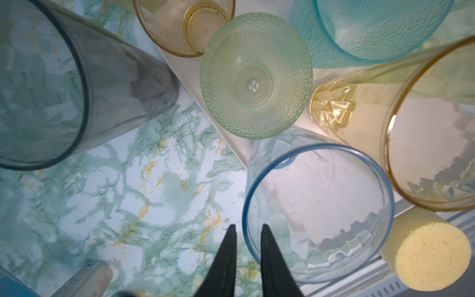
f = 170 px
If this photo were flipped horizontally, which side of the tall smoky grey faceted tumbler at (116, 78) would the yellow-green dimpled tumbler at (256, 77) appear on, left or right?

left

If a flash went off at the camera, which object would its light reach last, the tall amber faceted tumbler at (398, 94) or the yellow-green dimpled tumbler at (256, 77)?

the yellow-green dimpled tumbler

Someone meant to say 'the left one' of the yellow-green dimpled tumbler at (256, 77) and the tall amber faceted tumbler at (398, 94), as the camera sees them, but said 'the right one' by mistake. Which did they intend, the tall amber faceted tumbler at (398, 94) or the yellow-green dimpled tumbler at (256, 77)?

the yellow-green dimpled tumbler

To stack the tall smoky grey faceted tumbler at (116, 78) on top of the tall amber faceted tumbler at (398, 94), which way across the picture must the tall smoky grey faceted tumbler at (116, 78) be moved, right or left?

right

